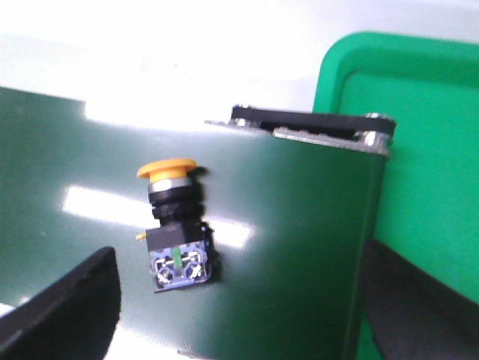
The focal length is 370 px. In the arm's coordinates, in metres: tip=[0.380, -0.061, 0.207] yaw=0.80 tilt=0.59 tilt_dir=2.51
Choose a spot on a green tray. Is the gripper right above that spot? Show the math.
Green tray: at (421, 82)
Where the gripper would land: (264, 264)
Gap right in the picture ≈ 0.133 m
Gap up in the picture ≈ 0.143 m
Picture right, in the arm's axes = (cos(yaw), sin(yaw)) = (cos(0.80), sin(0.80)) = (0.697, 0.717)
Picture up, in the arm's axes = (-sin(yaw), cos(yaw)) = (-0.717, 0.697)
Move = gap right · picture right + gap up · picture up = 0.133 · (0.697, 0.717) + 0.143 · (-0.717, 0.697) = (-0.010, 0.195) m
New position = tip + move = (0.380, -0.061) + (-0.010, 0.195) = (0.370, 0.134) m
Length of the move = √((-0.010)² + 0.195²) = 0.195 m
Lined up (within 0.02 m)? 0.195 ≥ 0.02, so no
